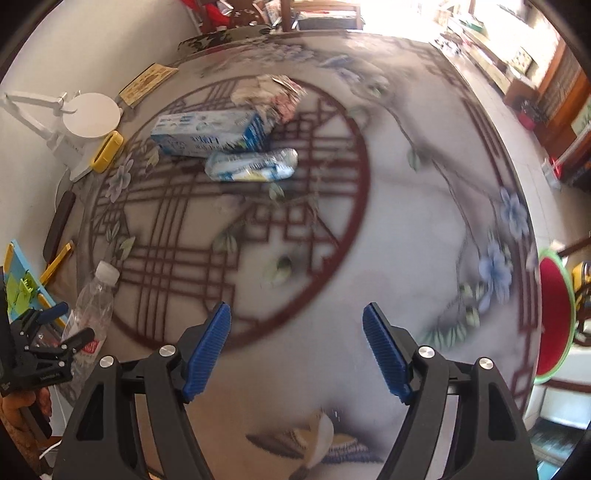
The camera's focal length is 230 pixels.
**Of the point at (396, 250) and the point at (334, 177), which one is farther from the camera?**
the point at (334, 177)

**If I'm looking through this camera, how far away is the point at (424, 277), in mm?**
179 mm

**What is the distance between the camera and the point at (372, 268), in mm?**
189 mm

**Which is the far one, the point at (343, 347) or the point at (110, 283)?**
the point at (110, 283)

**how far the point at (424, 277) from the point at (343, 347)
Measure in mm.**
94 mm

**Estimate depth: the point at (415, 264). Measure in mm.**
184 mm

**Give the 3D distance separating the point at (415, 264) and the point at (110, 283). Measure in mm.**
333 mm

